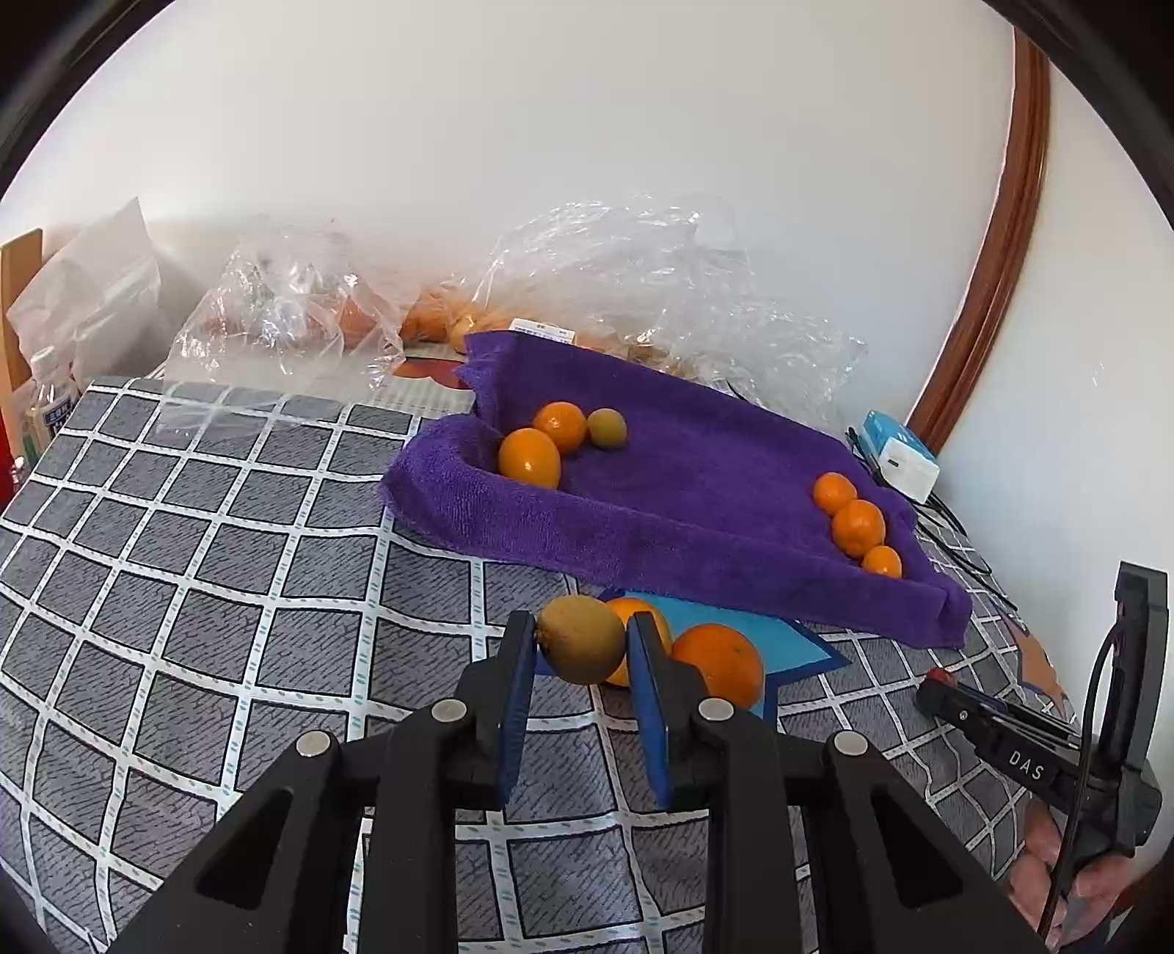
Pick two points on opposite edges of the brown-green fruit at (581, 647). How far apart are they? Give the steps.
Real span: about 2.3 cm
Edges: (581, 595), (581, 684)
Span in pixels = 684 - 595 = 89 px
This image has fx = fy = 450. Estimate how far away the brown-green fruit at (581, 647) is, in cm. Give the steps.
Depth = focal length * real span / span in pixels = 450 * 2.3 / 89 = 11.6 cm
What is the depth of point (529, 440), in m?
0.220
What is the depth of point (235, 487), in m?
0.171
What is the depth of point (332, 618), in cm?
14.2
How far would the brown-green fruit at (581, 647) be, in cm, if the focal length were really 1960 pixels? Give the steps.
Depth = focal length * real span / span in pixels = 1960 * 2.3 / 89 = 50.7 cm
